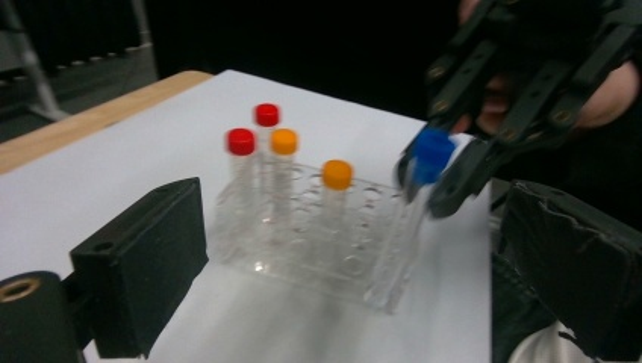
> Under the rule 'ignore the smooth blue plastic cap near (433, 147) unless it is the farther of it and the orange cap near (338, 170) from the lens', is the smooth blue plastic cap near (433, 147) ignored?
yes
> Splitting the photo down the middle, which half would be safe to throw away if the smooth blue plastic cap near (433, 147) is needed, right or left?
left
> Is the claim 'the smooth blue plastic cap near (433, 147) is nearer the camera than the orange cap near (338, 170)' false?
no
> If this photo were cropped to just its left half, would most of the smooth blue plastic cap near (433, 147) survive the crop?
no
